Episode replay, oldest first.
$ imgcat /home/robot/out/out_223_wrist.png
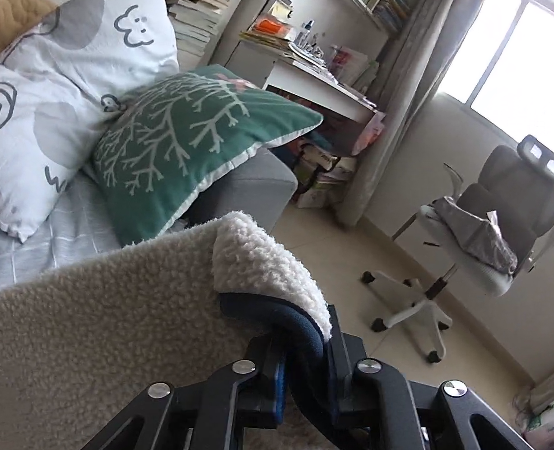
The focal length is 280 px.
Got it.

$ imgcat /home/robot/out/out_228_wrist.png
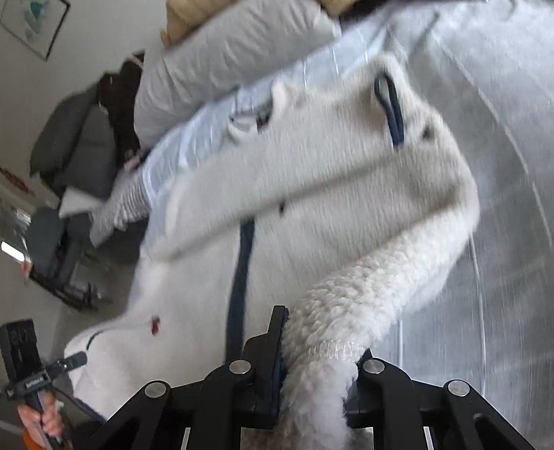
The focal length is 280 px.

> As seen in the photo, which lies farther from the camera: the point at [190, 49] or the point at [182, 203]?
The point at [190, 49] is the farther one.
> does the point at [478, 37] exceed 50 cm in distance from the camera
nope
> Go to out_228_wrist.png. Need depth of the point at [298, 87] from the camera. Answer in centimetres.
Estimated at 47.9 cm.
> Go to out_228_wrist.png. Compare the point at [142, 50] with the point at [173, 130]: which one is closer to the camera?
The closer one is the point at [173, 130].
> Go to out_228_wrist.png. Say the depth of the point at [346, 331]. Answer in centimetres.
Around 9.3 cm.
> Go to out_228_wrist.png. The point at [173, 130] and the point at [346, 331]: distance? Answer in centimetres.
Around 91.7 cm.
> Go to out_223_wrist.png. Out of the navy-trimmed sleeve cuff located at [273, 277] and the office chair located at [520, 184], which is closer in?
The navy-trimmed sleeve cuff.
